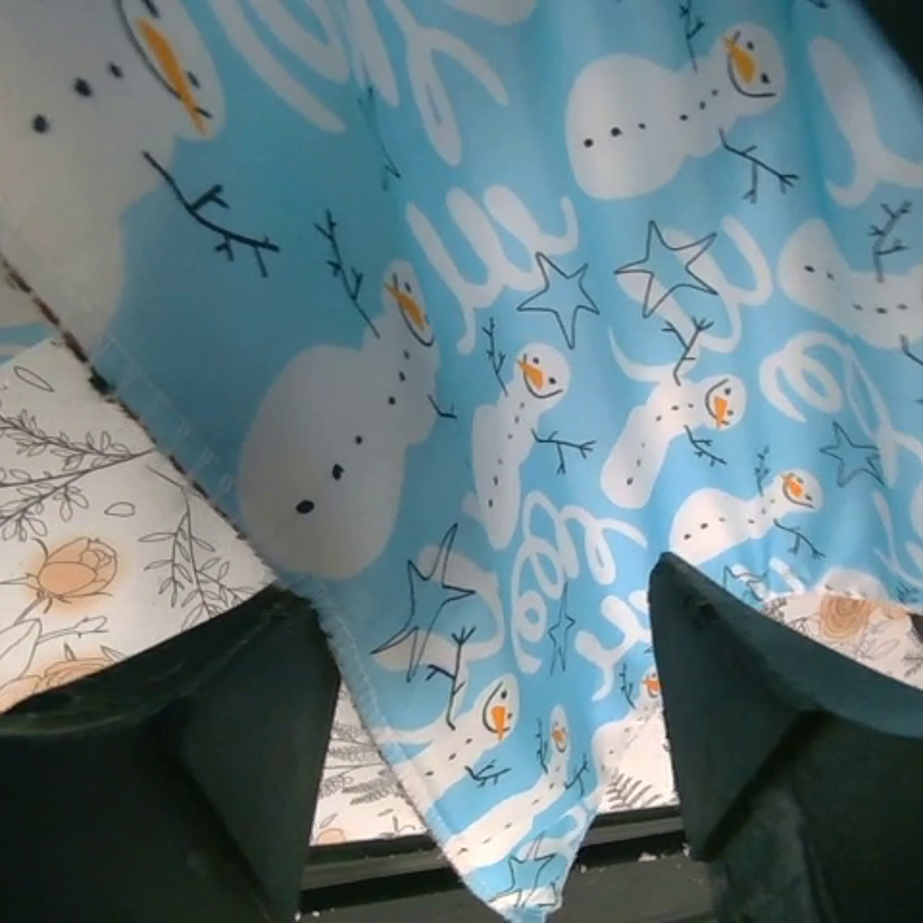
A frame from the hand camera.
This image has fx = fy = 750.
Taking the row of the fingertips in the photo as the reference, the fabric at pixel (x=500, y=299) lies above it.
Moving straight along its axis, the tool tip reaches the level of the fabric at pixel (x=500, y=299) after 73 mm.
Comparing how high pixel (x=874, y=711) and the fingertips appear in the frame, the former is lower.
